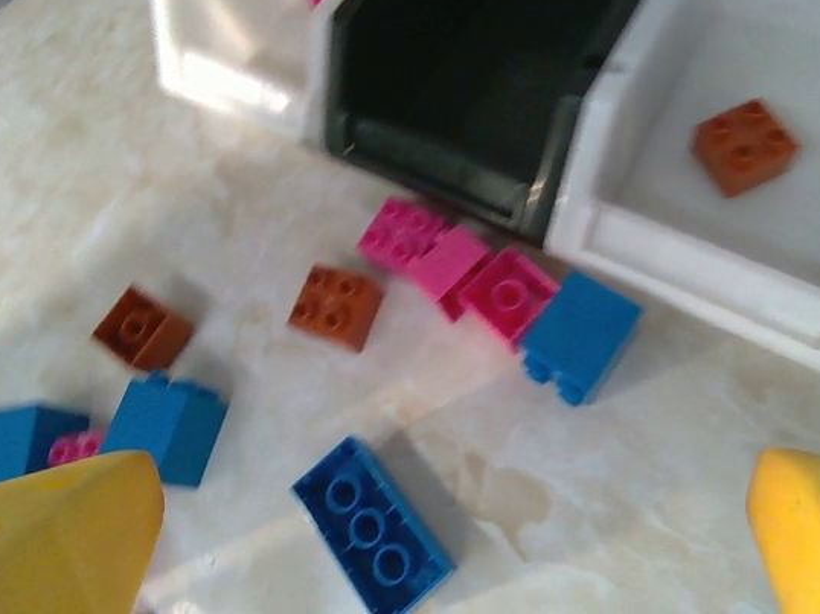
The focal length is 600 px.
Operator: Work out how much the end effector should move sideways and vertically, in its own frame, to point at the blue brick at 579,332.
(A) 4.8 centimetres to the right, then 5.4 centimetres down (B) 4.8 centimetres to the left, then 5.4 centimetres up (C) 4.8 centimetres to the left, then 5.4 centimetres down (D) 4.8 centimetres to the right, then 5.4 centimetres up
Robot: A
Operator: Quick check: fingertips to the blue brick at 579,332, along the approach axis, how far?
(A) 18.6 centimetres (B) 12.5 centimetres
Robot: B
